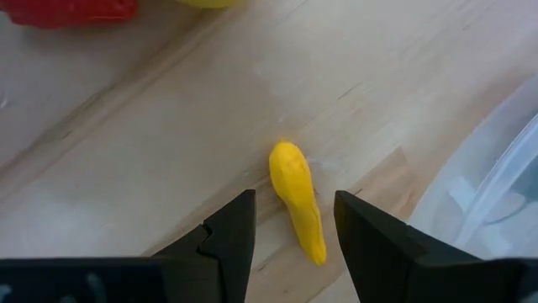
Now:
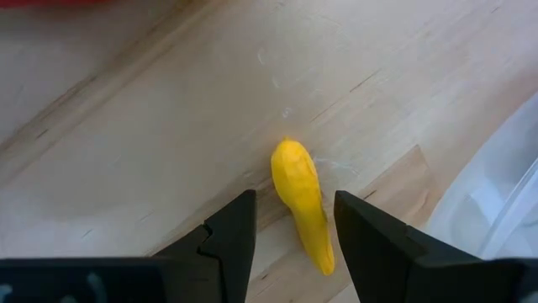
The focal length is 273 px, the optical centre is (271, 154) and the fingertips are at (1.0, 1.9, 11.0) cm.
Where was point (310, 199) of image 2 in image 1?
[304, 196]
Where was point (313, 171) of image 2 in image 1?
[307, 170]
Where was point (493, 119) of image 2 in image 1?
[466, 124]
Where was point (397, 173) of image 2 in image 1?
[381, 172]
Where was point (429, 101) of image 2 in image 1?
[409, 108]
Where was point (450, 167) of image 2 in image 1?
[430, 167]
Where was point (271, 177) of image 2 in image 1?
[268, 175]
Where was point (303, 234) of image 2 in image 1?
[297, 228]
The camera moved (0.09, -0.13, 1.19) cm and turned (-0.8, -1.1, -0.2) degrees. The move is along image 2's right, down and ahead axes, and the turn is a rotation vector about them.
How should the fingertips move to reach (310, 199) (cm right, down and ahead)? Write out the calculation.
Same point in image 1: (304, 196)
Lens distortion: small
Corrected for the turn = (304, 196) rotated by (0.8, 1.1, 0.2) degrees = (309, 192)
Shift in y = 192 - 199 = -7 px, too small to triangulate
Estimated depth ≈ 10.2 cm
Right of the camera = (x - centre x) × depth / focal length = (310 - 271) × 10.2 / 273 = 1.5 cm
Down from the camera = (y - centre y) × depth / focal length = (199 - 154) × 10.2 / 273 = 1.7 cm
From the fingertips = (right, down, depth) - fingertips = (1.5, 1.7, 10.2) - (1.0, 1.9, 11.0) = (0.5, -0.2, -0.8) cm
Between the fingers? yes
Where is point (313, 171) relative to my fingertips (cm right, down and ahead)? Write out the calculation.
Same point in image 1: (307, 170)
Lens distortion: small
Corrected for the turn = (307, 170) rotated by (0.8, 1.1, 0.2) degrees = (312, 166)
Shift in y = 166 - 171 = -5 px, too small to triangulate
Estimated depth ≈ 10.4 cm
Right of the camera = (x - centre x) × depth / focal length = (313 - 271) × 10.4 / 273 = 1.6 cm
Down from the camera = (y - centre y) × depth / focal length = (171 - 154) × 10.4 / 273 = 0.6 cm
From the fingertips = (right, down, depth) - fingertips = (1.6, 0.6, 10.4) - (1.0, 1.9, 11.0) = (0.6, -1.3, -0.6) cm
Between the fingers? maybe
